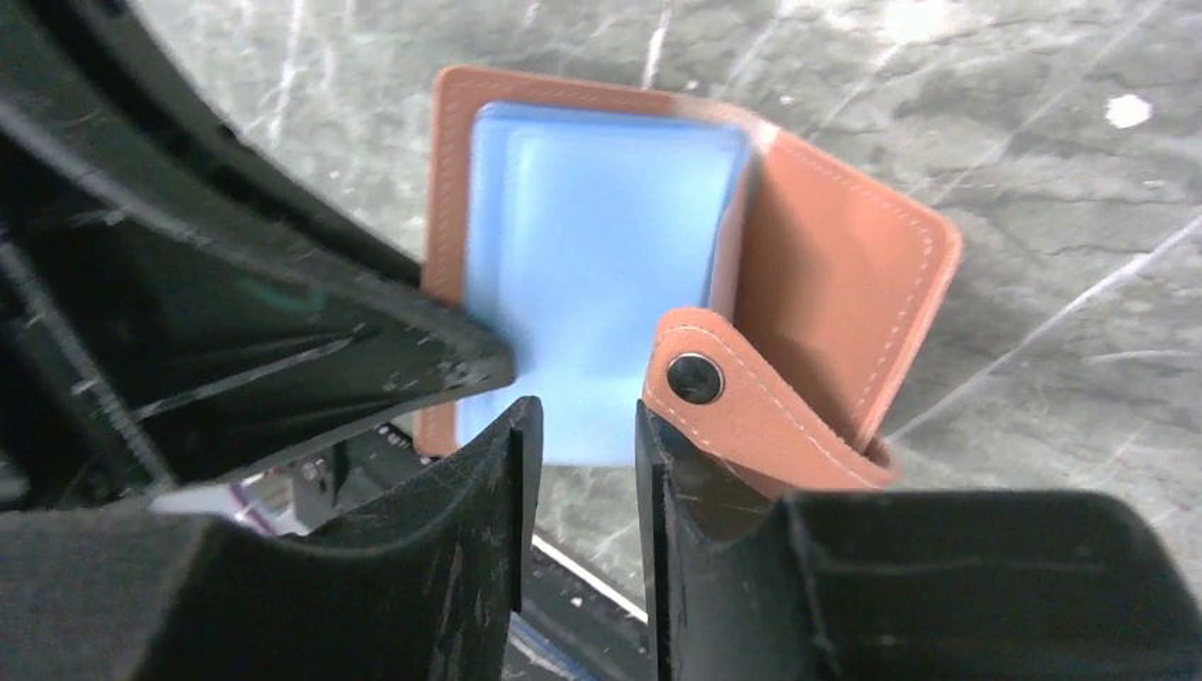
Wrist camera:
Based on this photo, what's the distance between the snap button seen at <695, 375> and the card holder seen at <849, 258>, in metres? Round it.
about 0.04m
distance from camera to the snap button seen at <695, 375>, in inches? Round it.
about 5in
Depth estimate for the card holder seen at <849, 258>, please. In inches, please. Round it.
about 5in
